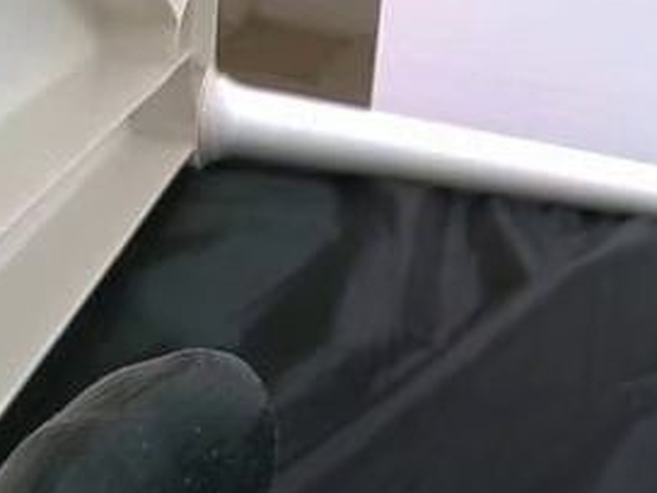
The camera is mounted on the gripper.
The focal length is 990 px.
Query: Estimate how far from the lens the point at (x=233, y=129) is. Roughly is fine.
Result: About 55 centimeters
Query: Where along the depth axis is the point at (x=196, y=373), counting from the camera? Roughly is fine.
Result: About 9 centimeters
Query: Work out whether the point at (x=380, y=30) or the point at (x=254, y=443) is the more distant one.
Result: The point at (x=380, y=30)
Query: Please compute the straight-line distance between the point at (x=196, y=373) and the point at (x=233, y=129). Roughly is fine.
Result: About 47 centimeters
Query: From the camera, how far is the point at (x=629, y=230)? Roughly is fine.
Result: About 55 centimeters
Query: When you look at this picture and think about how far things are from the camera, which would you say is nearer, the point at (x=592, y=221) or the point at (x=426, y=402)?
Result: The point at (x=426, y=402)
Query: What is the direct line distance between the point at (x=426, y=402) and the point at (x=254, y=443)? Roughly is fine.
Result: About 28 centimeters
